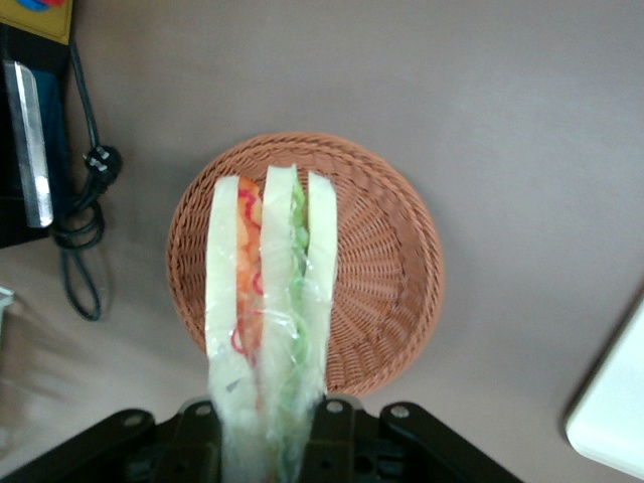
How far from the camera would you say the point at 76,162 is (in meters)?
0.462

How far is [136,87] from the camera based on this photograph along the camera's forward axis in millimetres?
435

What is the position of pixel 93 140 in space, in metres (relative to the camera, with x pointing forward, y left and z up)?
(0.445, 0.266, 0.122)

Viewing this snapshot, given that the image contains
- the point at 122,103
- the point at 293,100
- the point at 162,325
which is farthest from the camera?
the point at 162,325

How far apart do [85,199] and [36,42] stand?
16.3 centimetres

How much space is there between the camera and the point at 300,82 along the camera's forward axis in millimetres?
407

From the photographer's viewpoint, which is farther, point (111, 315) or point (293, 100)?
point (111, 315)

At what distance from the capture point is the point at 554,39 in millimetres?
364

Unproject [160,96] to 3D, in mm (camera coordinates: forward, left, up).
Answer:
(433, 183, 168)

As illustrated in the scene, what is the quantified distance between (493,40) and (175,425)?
414mm

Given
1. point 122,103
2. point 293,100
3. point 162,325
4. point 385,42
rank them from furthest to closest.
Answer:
point 162,325
point 122,103
point 293,100
point 385,42

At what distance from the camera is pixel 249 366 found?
122 mm

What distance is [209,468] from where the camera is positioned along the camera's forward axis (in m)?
0.082

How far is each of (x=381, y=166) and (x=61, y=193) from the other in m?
0.361

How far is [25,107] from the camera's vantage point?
35.3cm

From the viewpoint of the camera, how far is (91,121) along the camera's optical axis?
443mm

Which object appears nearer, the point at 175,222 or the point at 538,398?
the point at 175,222

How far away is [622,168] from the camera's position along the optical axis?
38.0 cm

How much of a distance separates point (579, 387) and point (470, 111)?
33.2 cm

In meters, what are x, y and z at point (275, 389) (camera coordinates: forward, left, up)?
(0.117, 0.015, -0.043)

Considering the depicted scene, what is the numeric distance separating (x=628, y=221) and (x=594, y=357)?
0.153m

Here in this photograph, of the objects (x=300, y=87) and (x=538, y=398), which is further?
(x=538, y=398)

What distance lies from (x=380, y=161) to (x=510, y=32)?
17.7 centimetres
